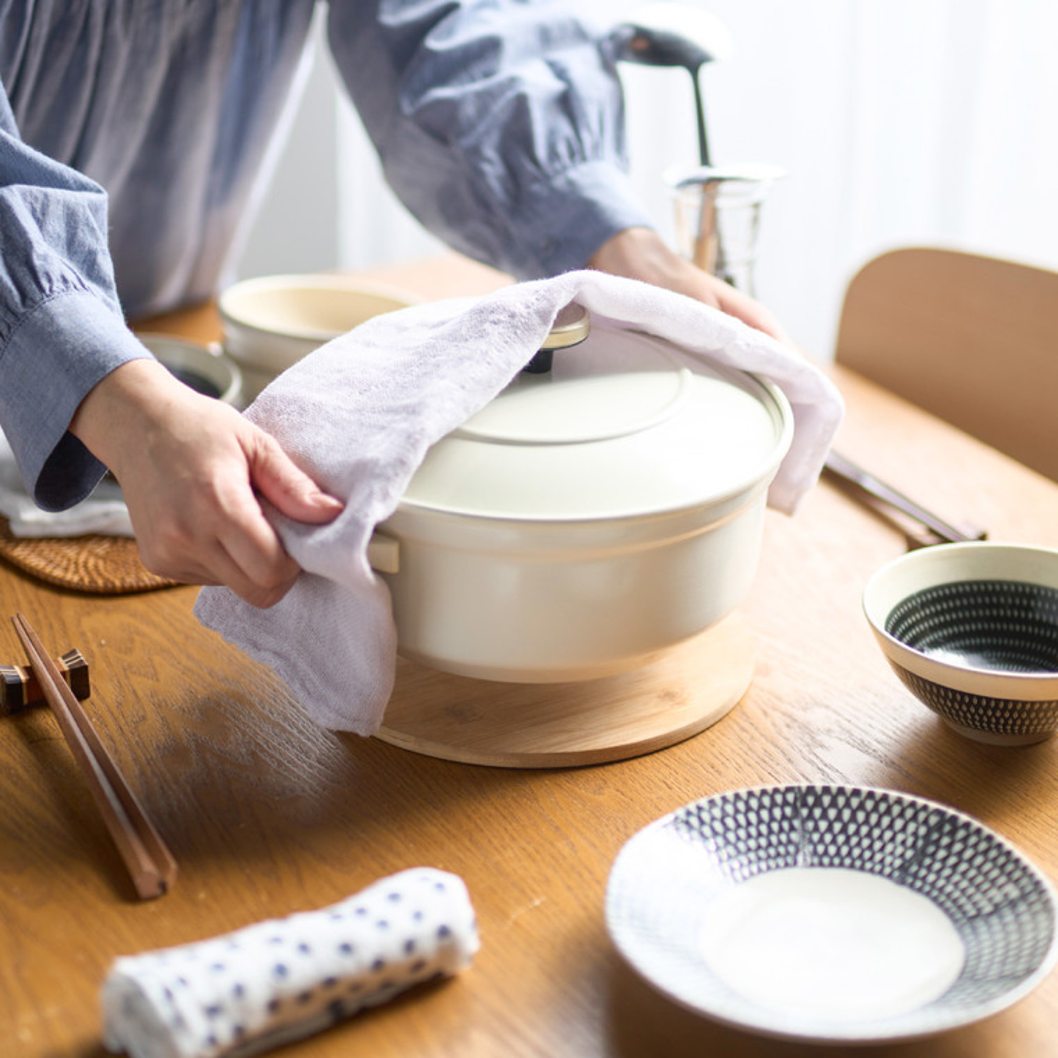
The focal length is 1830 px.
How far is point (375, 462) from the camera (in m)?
0.91
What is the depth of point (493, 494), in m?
0.90
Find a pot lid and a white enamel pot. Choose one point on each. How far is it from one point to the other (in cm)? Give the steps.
Pot lid: at (607, 437), depth ≈ 92.8 cm
White enamel pot: at (586, 517), depth ≈ 89.0 cm
Offset in the image plane ≈ 4.2 cm
Depth offset = 92.8 - 89.0 = 3.8 cm
Straight-line distance = √(offset in the image plane² + depth offset²) = √(4.2² + 3.8²) = 5.7 cm
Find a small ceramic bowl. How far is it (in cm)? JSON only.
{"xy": [294, 319], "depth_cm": 136.8}
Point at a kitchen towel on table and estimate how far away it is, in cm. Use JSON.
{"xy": [418, 405], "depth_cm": 92.5}
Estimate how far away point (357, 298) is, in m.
1.36
